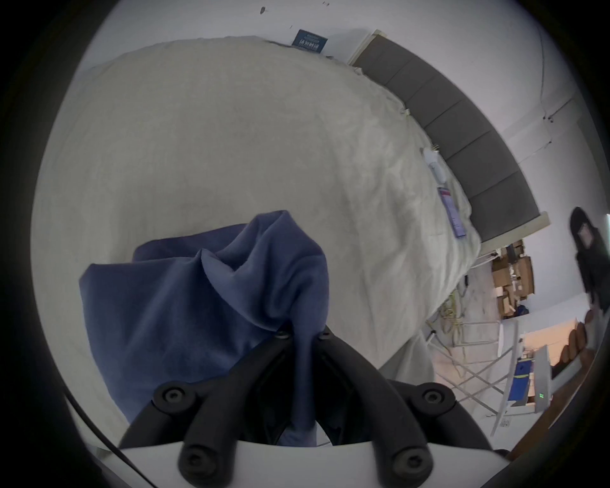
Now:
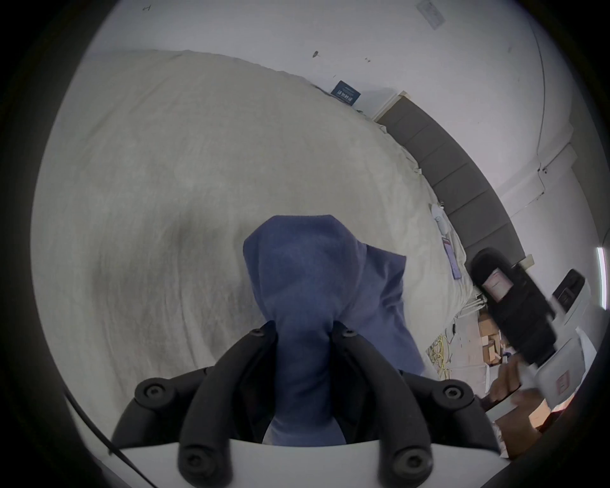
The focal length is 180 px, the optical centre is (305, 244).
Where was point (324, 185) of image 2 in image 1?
[233, 155]
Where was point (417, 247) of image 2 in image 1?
[398, 204]
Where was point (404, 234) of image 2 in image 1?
[376, 192]
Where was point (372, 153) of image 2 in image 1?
[332, 97]
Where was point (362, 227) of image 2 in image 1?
[292, 198]
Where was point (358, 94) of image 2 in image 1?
[325, 40]
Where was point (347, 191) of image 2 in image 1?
[271, 153]
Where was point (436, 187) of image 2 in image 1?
[428, 128]
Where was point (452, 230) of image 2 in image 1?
[452, 177]
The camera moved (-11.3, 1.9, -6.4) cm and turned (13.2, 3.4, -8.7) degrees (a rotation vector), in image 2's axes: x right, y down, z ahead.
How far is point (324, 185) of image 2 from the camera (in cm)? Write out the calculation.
Same point in image 1: (233, 155)
Lens distortion: too large to triangulate
Depth ≈ 26.4 cm
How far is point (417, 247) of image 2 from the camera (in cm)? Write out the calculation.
Same point in image 1: (398, 204)
Lens distortion: too large to triangulate
Depth ≈ 37.7 cm
